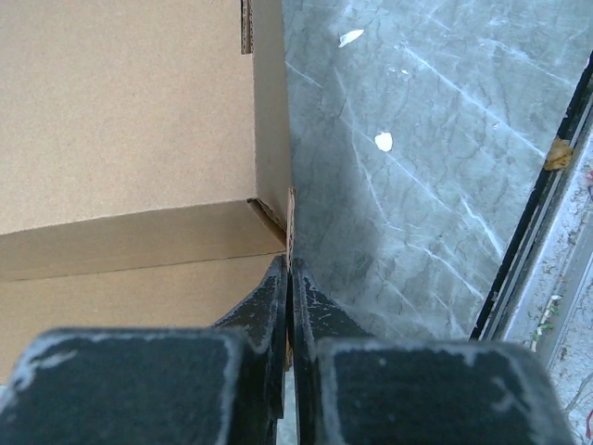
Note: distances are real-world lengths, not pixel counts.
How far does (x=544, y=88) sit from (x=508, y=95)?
17 millimetres

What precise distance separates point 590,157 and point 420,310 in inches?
4.15

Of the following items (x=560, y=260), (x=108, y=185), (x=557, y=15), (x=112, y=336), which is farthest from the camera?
(x=557, y=15)

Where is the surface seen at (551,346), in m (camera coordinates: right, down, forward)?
(0.105, 0.050, 0.147)

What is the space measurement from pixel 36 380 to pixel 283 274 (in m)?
0.085

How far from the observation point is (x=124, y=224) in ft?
0.448

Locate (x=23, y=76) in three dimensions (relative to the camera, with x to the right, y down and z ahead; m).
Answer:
(-0.122, -0.066, 0.161)

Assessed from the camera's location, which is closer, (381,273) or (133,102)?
(133,102)

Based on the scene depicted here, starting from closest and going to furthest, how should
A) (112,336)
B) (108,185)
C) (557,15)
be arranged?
(112,336)
(108,185)
(557,15)

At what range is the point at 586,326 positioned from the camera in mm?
146

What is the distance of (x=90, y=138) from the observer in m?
0.142

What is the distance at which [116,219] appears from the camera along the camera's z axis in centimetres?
13.2

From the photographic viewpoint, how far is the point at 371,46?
0.205 meters

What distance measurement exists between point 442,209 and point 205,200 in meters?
0.111

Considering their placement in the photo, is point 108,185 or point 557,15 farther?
point 557,15

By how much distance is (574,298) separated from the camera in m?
0.150

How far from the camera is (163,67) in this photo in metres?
0.146

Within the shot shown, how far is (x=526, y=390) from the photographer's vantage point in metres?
0.035

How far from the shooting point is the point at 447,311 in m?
0.159

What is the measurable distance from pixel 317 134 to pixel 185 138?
83mm

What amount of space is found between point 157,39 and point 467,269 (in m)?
0.167

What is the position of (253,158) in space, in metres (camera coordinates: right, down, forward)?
(-0.015, -0.023, 0.126)

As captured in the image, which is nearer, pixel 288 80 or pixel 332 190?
pixel 332 190
